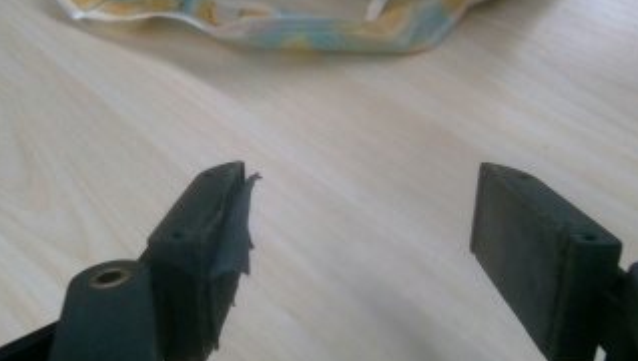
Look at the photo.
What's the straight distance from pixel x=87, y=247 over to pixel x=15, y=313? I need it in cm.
3.1cm
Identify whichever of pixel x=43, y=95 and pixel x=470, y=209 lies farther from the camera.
Pixel x=43, y=95
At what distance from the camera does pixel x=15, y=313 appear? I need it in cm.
15.4cm
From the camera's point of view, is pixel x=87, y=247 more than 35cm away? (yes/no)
No
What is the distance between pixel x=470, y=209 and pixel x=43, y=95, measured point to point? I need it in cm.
20.0cm
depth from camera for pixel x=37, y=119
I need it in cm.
19.9cm
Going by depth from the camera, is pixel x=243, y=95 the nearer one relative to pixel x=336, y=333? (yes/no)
No
